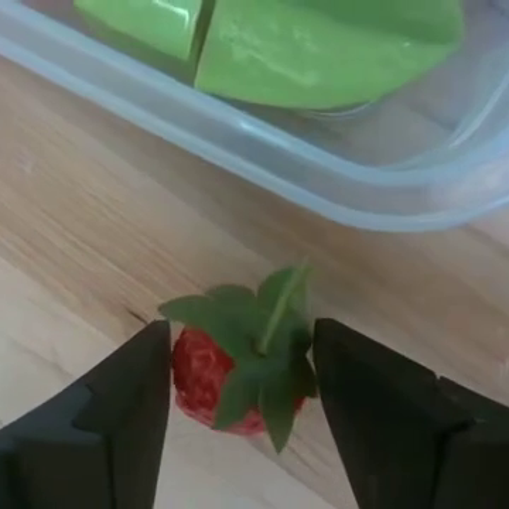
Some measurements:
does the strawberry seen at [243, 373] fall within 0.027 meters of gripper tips Yep
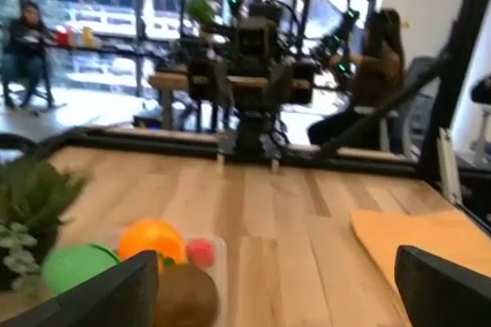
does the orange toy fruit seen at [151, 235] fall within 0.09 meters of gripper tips Nope
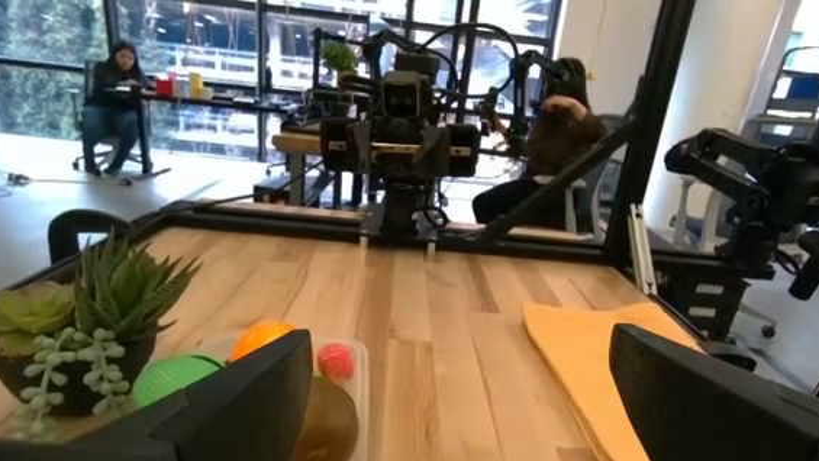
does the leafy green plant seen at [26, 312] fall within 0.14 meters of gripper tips Nope
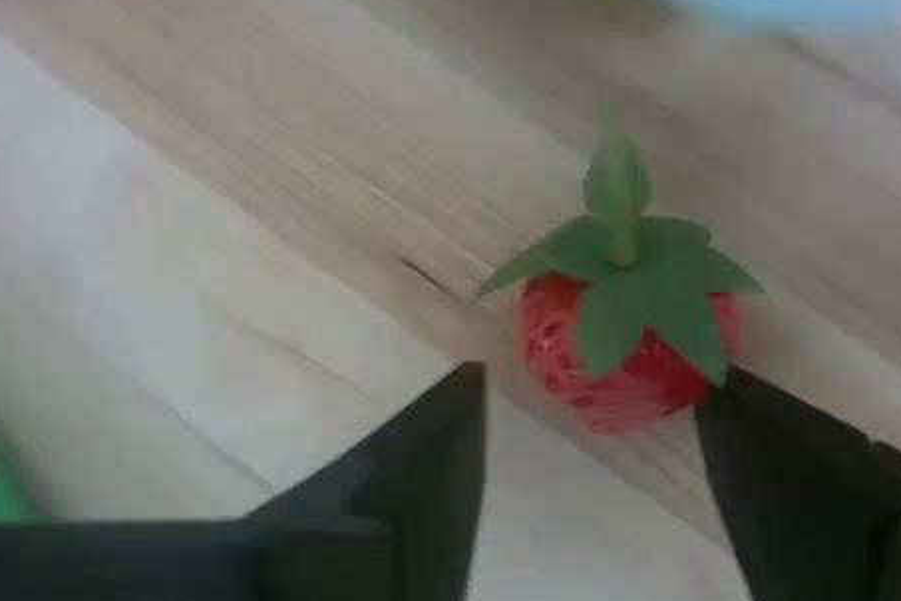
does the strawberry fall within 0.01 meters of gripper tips Nope
